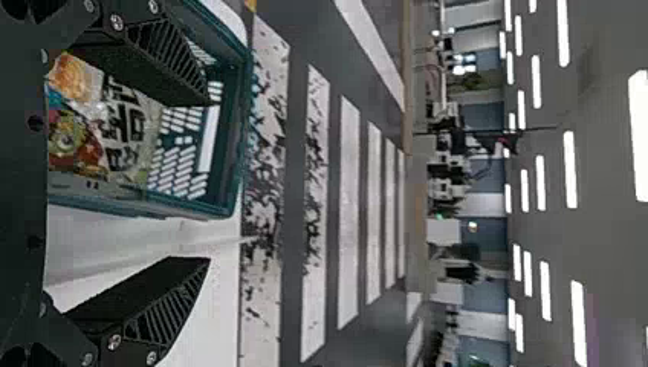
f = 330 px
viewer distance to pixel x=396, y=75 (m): 5.81
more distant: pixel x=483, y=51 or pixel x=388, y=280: pixel x=483, y=51
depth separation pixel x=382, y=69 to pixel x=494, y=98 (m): 8.39
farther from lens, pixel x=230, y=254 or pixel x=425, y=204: pixel x=425, y=204
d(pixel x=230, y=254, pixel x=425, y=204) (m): 7.68
